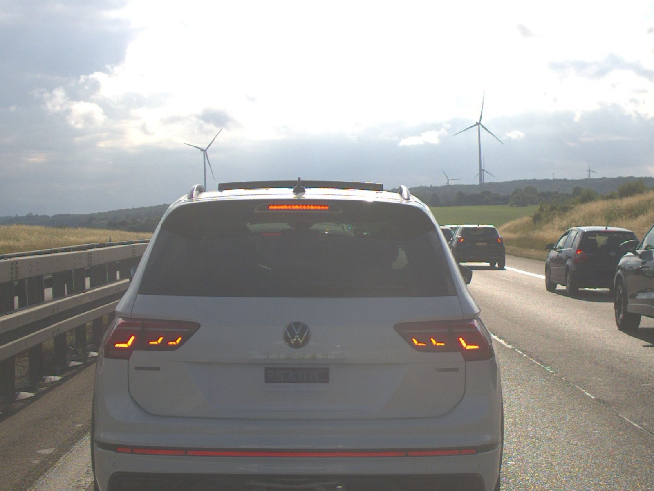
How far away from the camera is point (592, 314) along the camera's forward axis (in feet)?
74.7

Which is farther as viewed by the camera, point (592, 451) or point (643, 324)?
point (643, 324)

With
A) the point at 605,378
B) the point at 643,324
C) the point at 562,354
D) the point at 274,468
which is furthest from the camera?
the point at 643,324

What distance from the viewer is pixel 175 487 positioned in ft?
18.9

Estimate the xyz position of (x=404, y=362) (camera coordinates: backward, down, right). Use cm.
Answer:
(-560, 46, 31)

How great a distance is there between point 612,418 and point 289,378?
5.58m

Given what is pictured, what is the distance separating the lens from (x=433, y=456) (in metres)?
5.54

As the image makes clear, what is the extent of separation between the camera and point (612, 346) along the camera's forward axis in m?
17.1

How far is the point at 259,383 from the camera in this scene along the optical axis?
5.57 metres

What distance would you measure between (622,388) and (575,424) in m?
2.50

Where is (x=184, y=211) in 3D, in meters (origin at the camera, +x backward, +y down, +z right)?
(-6.06, -0.14, -0.62)

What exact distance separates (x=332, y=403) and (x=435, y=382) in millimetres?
421

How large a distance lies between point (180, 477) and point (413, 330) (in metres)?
1.09

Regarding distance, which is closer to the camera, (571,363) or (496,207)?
(496,207)

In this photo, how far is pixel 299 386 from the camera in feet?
18.5

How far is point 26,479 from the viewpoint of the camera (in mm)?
8144

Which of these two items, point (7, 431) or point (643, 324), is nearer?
point (7, 431)

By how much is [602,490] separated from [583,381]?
5323 millimetres

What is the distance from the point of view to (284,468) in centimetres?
548

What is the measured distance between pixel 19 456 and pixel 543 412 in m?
4.19

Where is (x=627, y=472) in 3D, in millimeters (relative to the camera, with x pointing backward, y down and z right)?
(-8410, 1348, 1802)

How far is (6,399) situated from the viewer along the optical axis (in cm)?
1297

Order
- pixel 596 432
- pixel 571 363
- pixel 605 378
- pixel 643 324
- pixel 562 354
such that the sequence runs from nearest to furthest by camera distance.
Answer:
pixel 596 432
pixel 605 378
pixel 571 363
pixel 562 354
pixel 643 324
